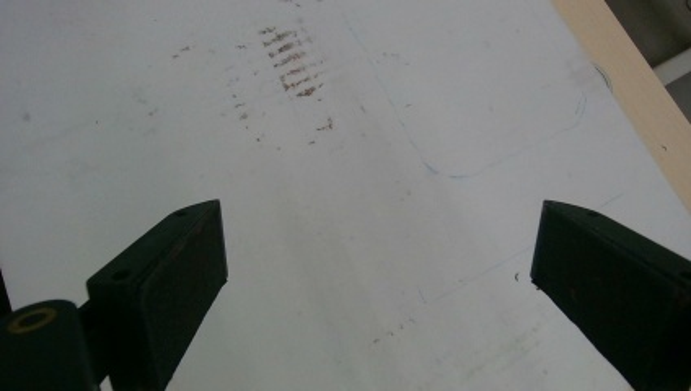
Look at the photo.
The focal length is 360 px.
> Which one is less deep in the scene, pixel (119, 188) or pixel (101, 334)? Reply in plain English.
Pixel (101, 334) is closer to the camera.
> Quick sanity check: pixel (237, 109) more than 0.13 m out from the camera? Yes or no?
Yes.
> Please compare pixel (440, 329) and pixel (600, 267) and say which is nearer to the camera. Reply in plain English.
That's pixel (600, 267).
> distance from camera to pixel (132, 59), in meters? Reply in plain English.
Estimated at 0.279 m.
